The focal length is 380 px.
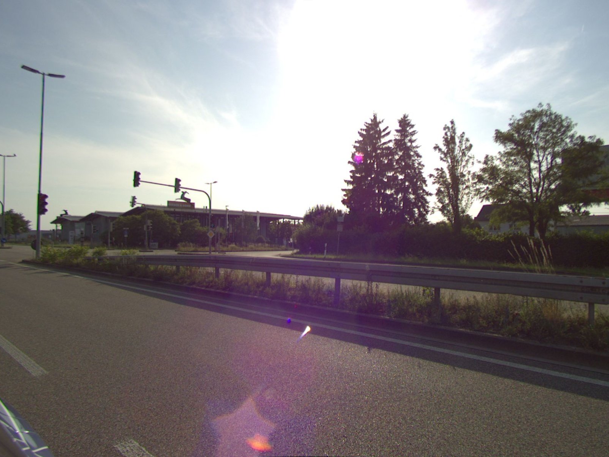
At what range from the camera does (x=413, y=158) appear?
43.9m

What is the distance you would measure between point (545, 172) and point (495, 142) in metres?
4.96

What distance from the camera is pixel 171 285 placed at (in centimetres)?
1007

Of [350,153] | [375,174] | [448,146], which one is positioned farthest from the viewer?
[350,153]

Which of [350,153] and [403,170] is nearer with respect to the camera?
[403,170]

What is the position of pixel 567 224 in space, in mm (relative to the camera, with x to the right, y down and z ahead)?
(17785, -232, 25402)

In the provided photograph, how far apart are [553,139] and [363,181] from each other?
20.9m

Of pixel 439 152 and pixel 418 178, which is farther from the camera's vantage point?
pixel 418 178

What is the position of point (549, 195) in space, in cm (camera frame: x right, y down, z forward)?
(1817, -234, 2780)

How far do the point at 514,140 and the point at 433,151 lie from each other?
587 centimetres

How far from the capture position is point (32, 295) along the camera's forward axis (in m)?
9.73

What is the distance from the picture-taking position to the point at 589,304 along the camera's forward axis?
4.90m

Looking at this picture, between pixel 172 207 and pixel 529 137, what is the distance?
64.9m

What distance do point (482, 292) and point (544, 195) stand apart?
82.2 feet

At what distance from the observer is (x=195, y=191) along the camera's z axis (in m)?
33.4

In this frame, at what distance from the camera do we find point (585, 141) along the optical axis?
25.0 meters

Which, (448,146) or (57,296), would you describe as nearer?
(57,296)

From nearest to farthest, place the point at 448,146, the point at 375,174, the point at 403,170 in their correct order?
the point at 448,146 < the point at 403,170 < the point at 375,174

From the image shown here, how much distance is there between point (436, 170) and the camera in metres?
29.6

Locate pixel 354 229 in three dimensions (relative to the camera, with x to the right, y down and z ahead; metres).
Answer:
(5.32, 0.07, 39.86)

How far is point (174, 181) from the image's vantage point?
31530 millimetres

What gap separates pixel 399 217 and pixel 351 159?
28.2 ft

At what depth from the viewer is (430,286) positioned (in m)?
5.94
